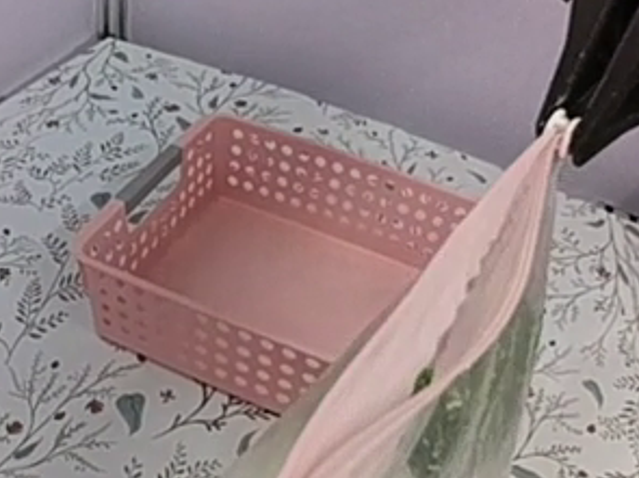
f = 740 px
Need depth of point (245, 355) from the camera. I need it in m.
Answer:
0.447 m.
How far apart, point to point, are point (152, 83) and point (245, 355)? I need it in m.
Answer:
0.448 m.
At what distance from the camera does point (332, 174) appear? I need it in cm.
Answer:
59.6 cm.
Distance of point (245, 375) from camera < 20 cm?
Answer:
No.
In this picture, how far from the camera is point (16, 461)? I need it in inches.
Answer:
16.6 in.
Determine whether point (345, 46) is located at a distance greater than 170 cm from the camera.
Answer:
No.
